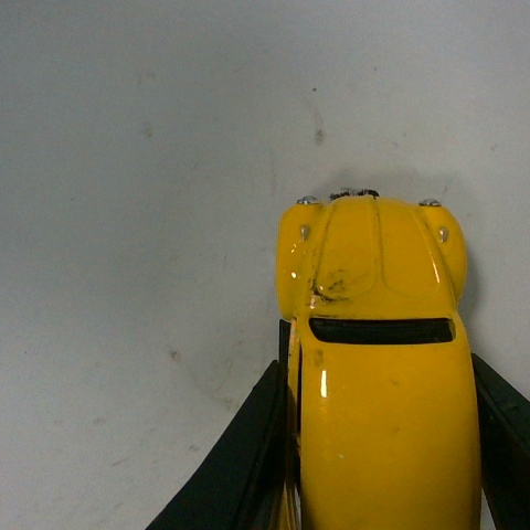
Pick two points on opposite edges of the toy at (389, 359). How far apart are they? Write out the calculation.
Real size ≈ 3.6 cm
Endpoints: (289, 361), (470, 358)
Size in pixels = sqrt((470 - 289)^2 + (361 - 358)^2) = 181 px
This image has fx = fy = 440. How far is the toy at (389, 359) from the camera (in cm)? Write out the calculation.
Distance = focal length * real size / size in pixels = 440 * 3.6 / 181 = 8.8 cm
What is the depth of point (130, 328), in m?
0.118
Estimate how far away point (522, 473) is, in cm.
7.2
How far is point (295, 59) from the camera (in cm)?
14.3
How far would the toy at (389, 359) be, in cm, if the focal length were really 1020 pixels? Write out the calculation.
Distance = focal length * real size / size in pixels = 1020 * 3.6 / 181 = 20.3 cm
